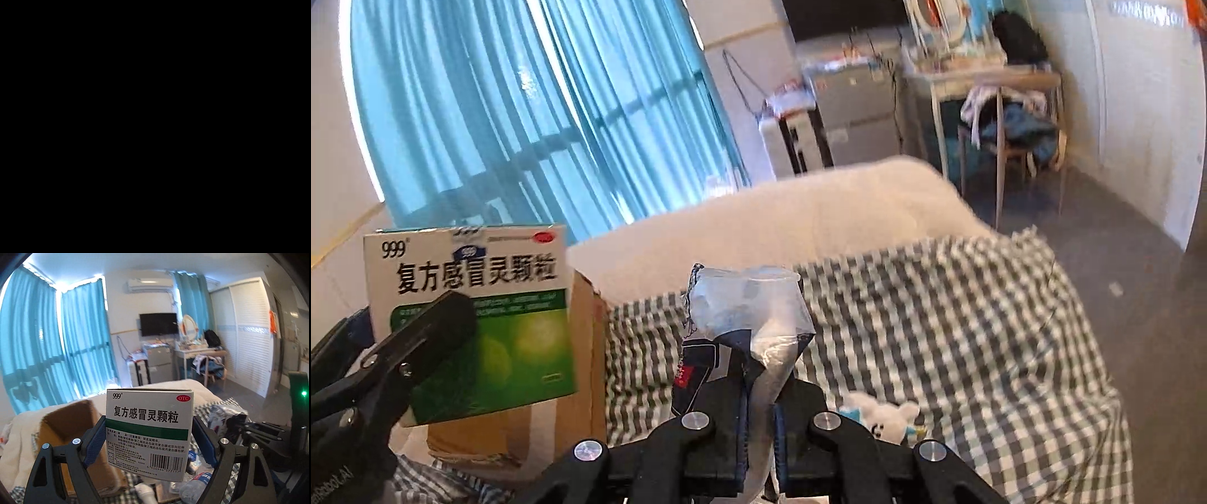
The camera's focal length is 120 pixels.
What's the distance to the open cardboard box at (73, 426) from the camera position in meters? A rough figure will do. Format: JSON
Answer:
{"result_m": 0.3}
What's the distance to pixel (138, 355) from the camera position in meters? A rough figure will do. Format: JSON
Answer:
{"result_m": 1.9}
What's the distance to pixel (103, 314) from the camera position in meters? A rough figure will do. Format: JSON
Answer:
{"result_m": 1.8}
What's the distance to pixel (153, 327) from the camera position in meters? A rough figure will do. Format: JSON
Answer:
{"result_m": 1.9}
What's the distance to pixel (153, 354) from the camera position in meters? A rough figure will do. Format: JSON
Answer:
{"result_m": 1.8}
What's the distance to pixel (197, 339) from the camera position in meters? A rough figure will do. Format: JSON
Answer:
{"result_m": 2.2}
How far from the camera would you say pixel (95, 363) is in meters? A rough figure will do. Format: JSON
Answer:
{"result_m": 2.0}
